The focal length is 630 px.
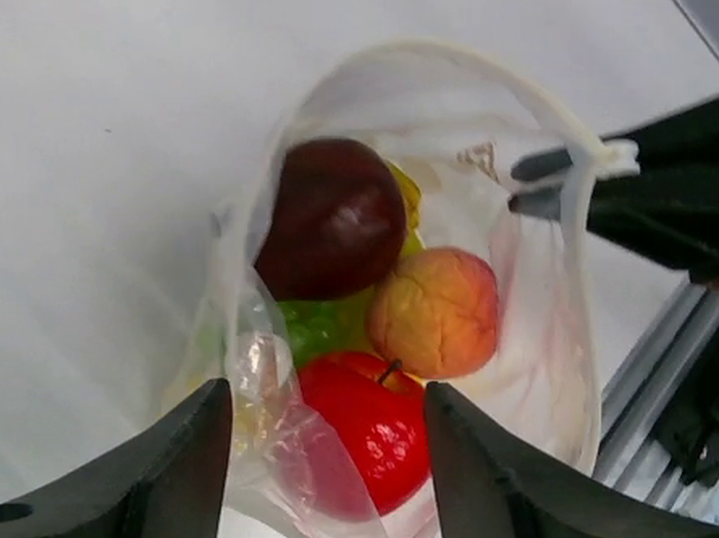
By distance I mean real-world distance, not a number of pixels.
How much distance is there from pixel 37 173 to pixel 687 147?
0.337m

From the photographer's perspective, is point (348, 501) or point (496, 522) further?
point (348, 501)

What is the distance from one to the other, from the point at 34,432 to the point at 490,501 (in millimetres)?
324

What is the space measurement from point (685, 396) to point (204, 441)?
0.491m

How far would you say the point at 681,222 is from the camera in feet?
0.753

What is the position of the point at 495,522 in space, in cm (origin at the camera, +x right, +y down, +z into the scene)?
(1.9, 3.6, 8.8)

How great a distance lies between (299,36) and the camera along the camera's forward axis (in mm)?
453

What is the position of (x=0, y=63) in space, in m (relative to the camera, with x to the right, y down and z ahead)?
(-0.214, -0.122, 0.376)

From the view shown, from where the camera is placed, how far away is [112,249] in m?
0.376

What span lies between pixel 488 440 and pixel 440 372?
179 mm

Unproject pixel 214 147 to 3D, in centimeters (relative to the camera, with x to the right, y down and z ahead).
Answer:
(-9.5, -7.8, 41.3)

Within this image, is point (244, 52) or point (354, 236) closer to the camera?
point (354, 236)

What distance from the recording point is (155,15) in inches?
16.43

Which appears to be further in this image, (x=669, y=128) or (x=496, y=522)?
(x=669, y=128)

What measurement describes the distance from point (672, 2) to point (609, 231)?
0.466 m

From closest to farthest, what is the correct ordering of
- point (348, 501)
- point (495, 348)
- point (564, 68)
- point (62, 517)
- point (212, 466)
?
point (62, 517) → point (212, 466) → point (348, 501) → point (495, 348) → point (564, 68)

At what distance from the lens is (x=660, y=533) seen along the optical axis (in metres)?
0.060

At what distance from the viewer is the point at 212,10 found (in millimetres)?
433

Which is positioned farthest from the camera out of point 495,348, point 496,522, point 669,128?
point 495,348

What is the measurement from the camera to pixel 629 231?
9.77 inches

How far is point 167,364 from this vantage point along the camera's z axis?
0.373 m

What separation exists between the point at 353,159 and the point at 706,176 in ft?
0.439

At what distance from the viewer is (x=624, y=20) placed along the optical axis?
22.71 inches
